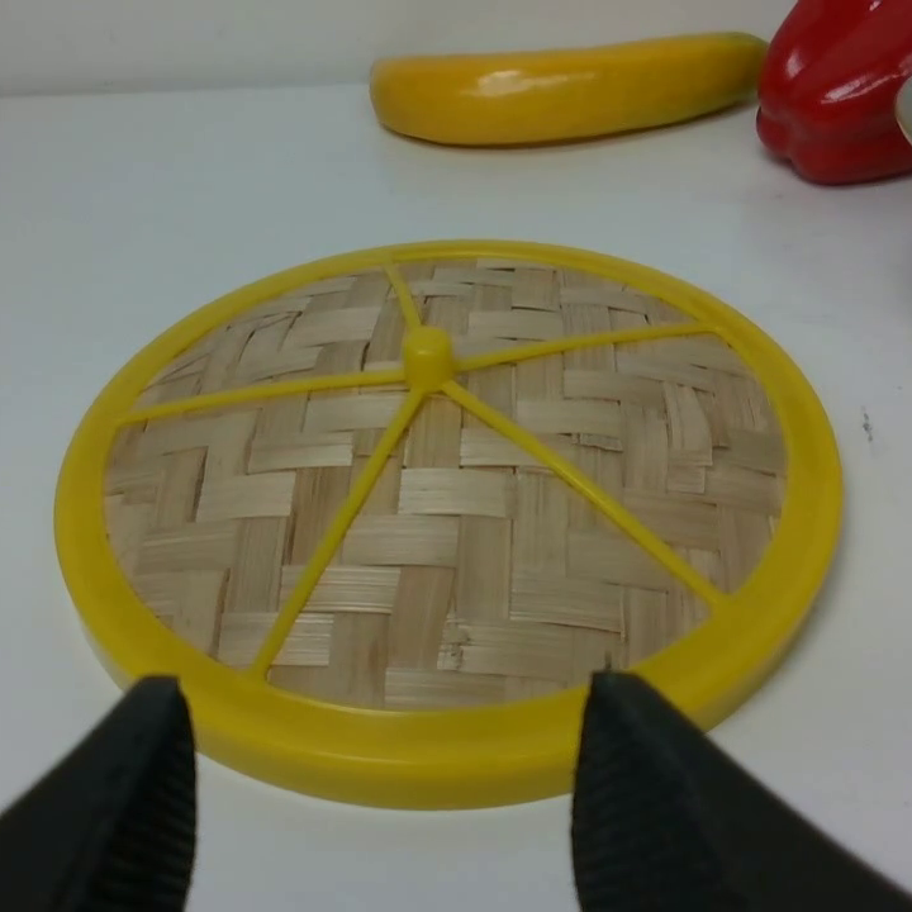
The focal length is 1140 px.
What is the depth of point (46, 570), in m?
0.316
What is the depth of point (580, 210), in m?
0.437
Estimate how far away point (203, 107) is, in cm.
52.1
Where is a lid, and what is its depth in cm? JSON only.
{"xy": [449, 483], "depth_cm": 29.7}
